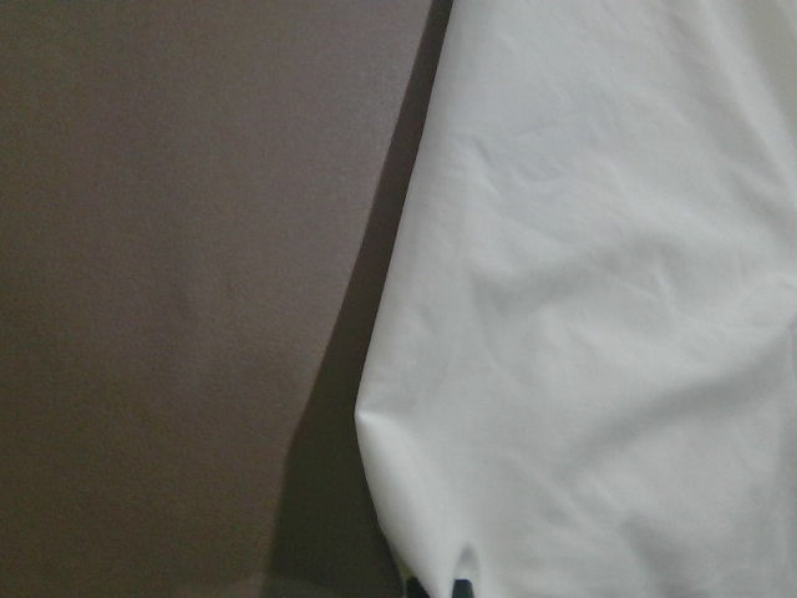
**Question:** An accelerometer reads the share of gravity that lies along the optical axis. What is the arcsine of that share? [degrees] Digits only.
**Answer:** 61

